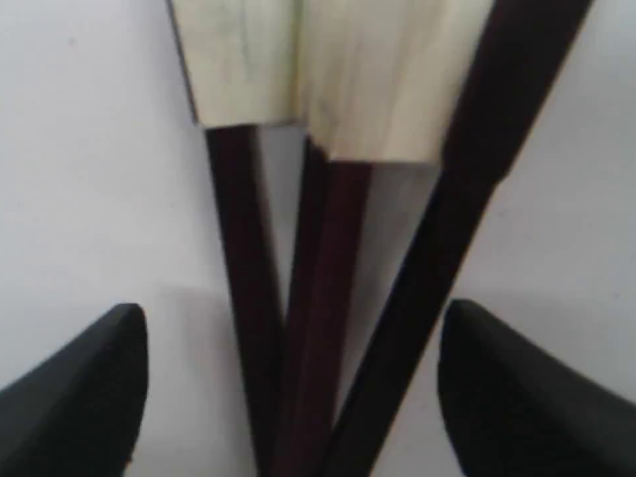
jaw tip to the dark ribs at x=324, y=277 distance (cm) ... 2.1
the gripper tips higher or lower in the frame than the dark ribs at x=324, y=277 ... lower
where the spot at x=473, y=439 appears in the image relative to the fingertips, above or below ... below
